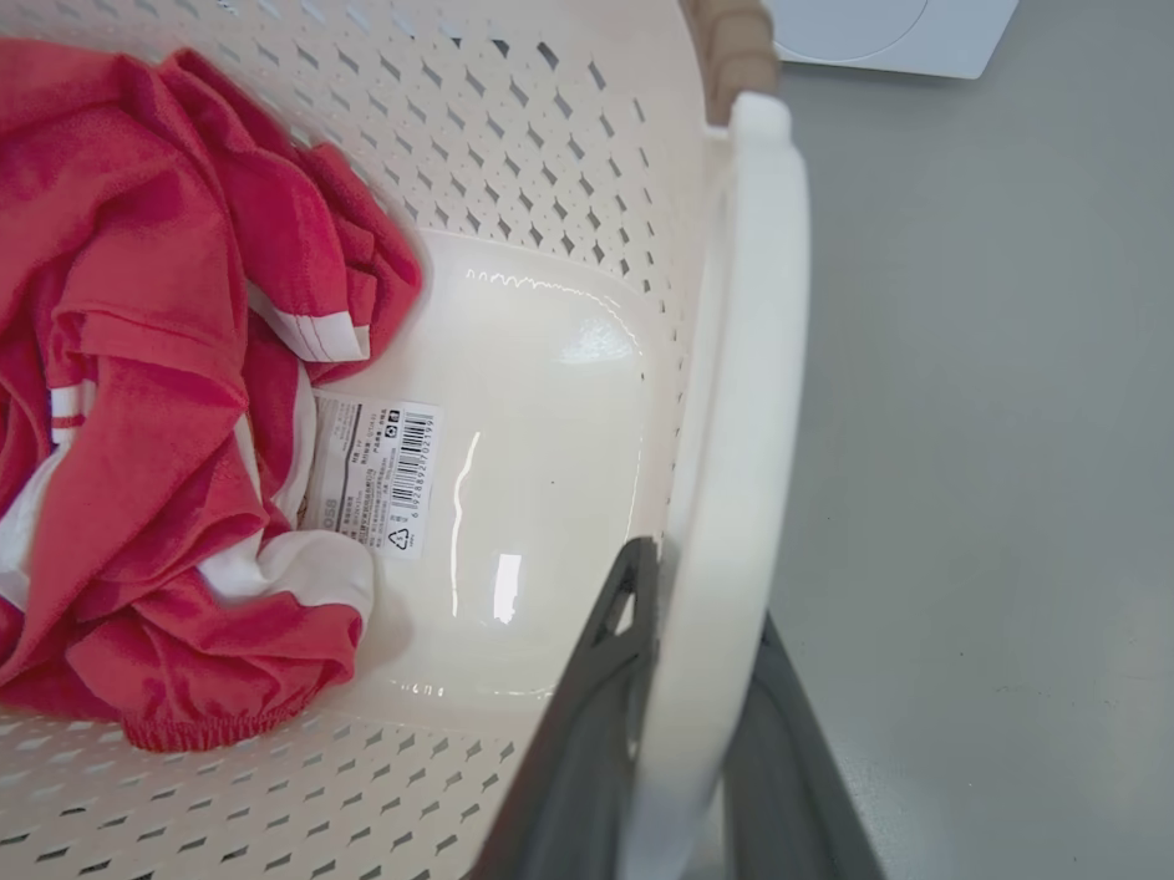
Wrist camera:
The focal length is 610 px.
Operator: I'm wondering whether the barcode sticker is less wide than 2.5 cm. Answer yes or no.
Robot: No.
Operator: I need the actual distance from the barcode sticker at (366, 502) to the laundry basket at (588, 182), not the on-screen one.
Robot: The barcode sticker at (366, 502) and the laundry basket at (588, 182) sit about 13.4 cm from each other.
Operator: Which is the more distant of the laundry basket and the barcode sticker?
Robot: Comparing the barcode sticker and the laundry basket, the more distant object is the barcode sticker.
